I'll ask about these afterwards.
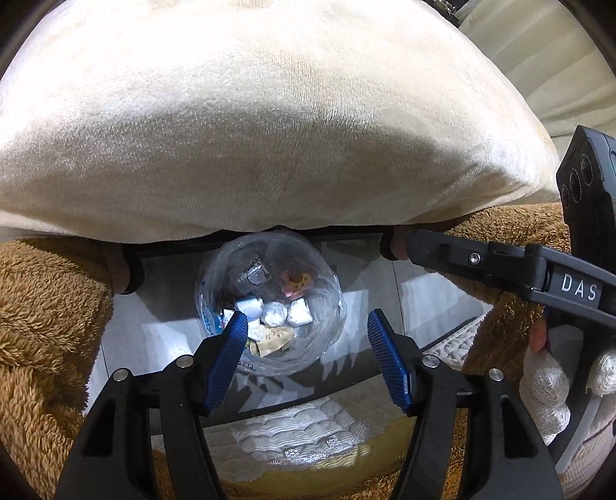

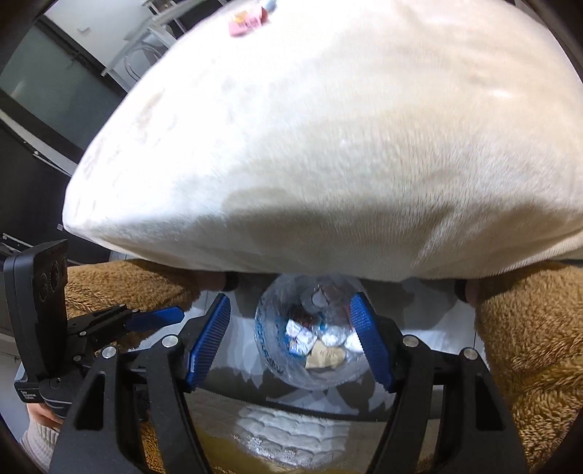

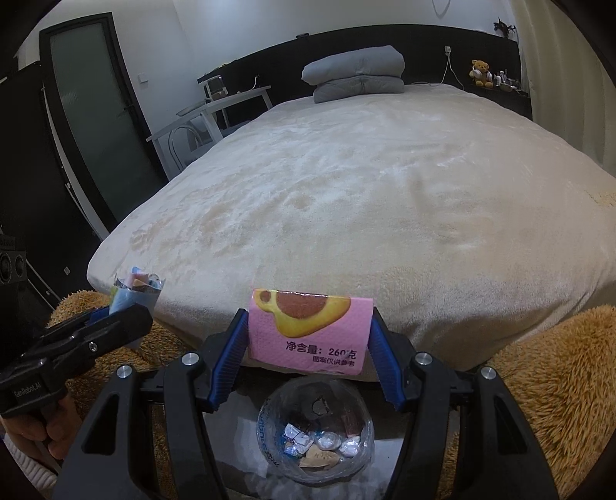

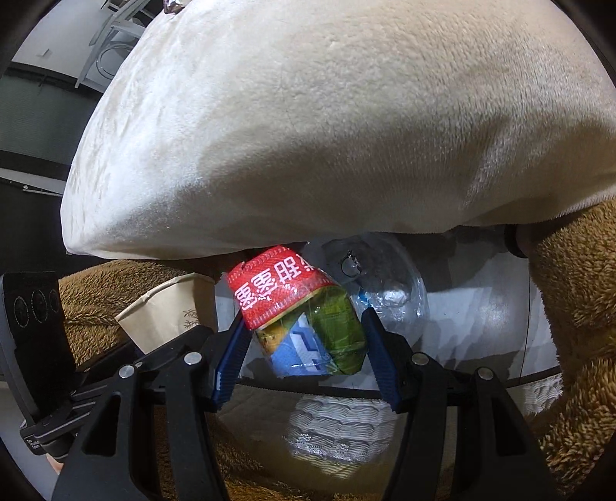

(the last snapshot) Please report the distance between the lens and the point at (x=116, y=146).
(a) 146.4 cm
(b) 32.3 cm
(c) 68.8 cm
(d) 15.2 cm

(d)

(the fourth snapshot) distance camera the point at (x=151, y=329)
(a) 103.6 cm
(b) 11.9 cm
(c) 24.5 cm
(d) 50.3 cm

(b)

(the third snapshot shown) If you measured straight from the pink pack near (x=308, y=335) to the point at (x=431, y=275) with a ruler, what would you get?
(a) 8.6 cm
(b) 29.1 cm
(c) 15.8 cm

(c)

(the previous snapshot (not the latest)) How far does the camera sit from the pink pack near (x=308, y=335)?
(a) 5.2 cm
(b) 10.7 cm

(b)

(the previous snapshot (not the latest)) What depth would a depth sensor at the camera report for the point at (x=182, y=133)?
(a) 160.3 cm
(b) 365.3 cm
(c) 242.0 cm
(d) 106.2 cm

(a)

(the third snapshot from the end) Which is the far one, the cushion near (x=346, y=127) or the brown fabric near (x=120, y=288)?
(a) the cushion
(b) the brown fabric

(b)

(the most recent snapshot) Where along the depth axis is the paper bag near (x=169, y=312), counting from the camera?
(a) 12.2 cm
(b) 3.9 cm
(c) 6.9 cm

(a)

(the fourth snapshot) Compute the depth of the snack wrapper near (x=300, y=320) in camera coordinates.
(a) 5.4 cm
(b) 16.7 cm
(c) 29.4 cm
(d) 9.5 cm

(d)

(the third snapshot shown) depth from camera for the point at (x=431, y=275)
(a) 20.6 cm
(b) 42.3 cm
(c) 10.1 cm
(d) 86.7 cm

(a)

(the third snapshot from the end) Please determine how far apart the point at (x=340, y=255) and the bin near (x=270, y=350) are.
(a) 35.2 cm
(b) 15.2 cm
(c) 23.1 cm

(a)

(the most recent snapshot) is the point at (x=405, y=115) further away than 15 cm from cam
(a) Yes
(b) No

(b)

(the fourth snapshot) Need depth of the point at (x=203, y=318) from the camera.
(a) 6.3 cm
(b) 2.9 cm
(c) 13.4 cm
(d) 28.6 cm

(c)

